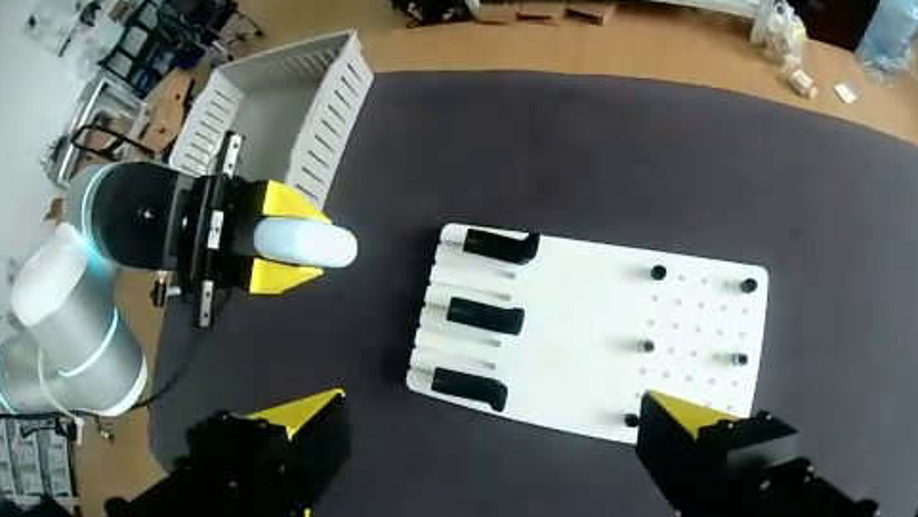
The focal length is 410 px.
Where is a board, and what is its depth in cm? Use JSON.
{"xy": [586, 350], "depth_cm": 31.7}
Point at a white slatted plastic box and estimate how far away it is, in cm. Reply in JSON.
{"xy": [271, 121], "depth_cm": 52.0}
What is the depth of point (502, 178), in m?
0.386
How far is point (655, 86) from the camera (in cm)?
37.0
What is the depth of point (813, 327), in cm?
27.3
